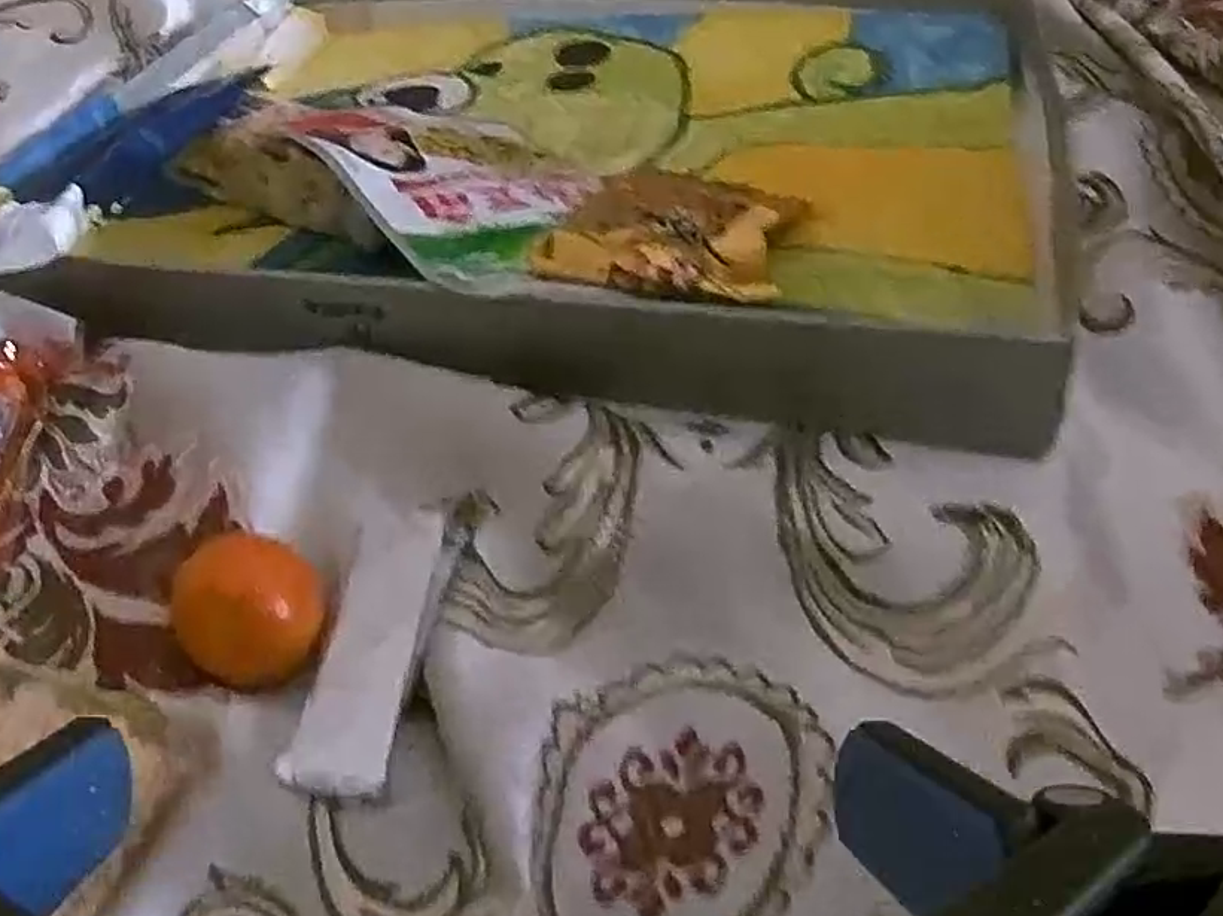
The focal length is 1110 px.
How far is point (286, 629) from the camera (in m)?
0.234
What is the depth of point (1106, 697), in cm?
20.1
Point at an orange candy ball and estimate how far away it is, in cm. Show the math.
Position in the image: (249, 608)
Endpoints: (192, 554), (303, 665)
Apparent size = √((303 − 192)² + (665 − 554)²) = 157 px
Real size ≈ 3.5 cm
Distance = focal length × real size ÷ apparent size = 1110 × 3.5 ÷ 157 = 24.7 cm
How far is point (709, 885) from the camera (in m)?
0.185
